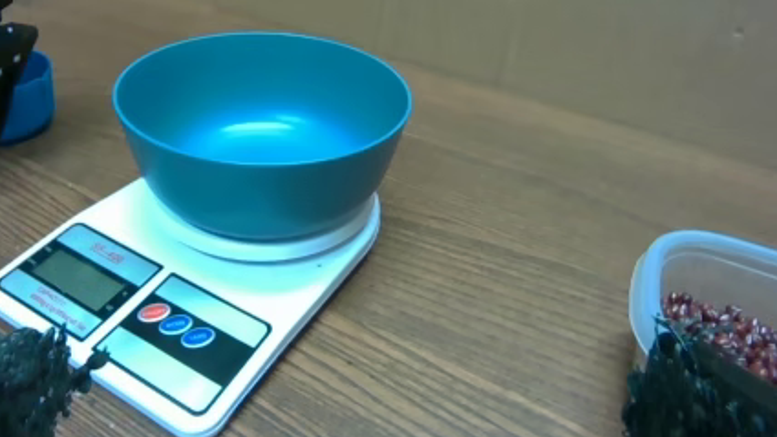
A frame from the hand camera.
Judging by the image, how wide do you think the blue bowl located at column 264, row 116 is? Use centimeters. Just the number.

13.5

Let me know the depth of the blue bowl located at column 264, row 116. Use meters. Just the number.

0.420

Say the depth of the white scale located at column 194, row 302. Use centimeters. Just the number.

30.5

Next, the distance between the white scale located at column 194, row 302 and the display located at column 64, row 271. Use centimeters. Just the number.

7.5

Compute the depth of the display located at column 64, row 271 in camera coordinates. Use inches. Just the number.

12.5

